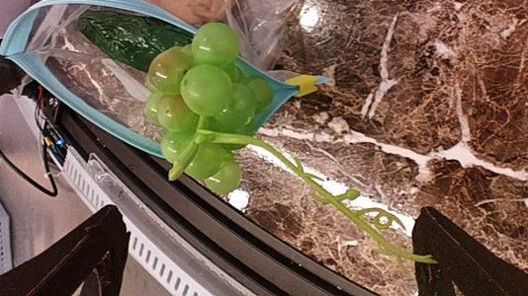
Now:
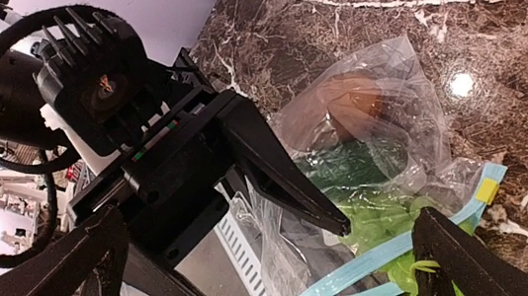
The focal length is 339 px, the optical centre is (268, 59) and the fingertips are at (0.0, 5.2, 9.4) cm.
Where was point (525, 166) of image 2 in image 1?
[358, 75]
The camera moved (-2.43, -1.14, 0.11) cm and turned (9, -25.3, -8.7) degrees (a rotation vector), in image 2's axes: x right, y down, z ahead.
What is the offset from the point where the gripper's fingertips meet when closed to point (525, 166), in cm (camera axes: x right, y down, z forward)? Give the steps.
Match in image 1: (358, 75)
Lens distortion: too large to triangulate
Depth by eye ~ 16.8 cm
Right of the camera ~ 16.6 cm
Down from the camera ~ 6.9 cm
From the fingertips = (right, down, depth) - fingertips = (16.6, 6.9, 16.8) - (0.0, 5.2, 9.4) = (16.6, 1.7, 7.4) cm
Between the fingers? no
